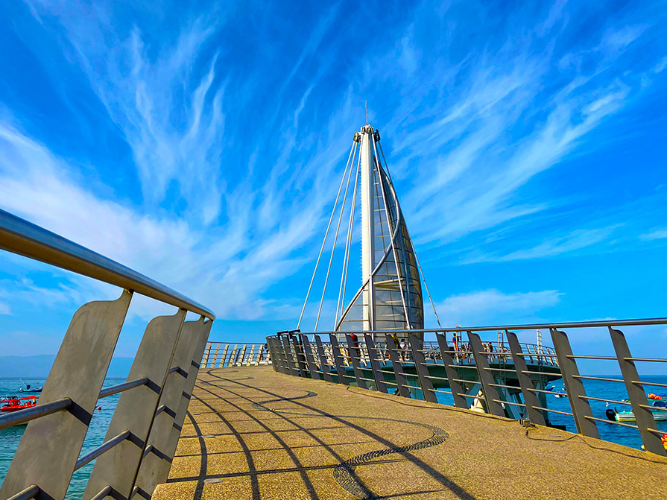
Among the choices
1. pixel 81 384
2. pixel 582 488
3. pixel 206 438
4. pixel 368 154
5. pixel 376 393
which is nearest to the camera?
pixel 81 384

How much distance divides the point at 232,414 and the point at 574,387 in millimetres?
3958

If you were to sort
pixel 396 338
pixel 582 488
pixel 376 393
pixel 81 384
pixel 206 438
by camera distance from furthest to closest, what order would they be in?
pixel 396 338 > pixel 376 393 > pixel 206 438 > pixel 582 488 > pixel 81 384

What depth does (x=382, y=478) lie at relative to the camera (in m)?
3.03

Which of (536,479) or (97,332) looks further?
(536,479)

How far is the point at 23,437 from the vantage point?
1.12 m

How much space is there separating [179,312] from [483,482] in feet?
7.38

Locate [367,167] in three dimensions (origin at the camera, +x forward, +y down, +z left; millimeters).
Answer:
(33390, -5925, -2466)

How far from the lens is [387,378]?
1841 cm

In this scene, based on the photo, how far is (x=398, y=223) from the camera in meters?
32.5

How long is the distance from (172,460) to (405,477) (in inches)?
62.7

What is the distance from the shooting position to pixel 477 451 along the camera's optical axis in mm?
3871

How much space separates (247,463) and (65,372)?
246 cm

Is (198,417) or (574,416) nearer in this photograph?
(574,416)

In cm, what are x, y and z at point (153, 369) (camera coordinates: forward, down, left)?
(192, 50, 74)

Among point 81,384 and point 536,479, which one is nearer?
point 81,384

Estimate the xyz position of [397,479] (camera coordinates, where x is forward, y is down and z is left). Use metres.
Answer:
(3.01, 1.50, -0.42)

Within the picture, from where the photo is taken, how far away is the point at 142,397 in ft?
6.35

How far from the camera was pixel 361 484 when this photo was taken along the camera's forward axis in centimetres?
289

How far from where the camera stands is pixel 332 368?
20.5 metres

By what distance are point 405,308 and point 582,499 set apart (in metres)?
27.9

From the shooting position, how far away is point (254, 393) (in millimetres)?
8664

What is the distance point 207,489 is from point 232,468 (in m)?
0.48
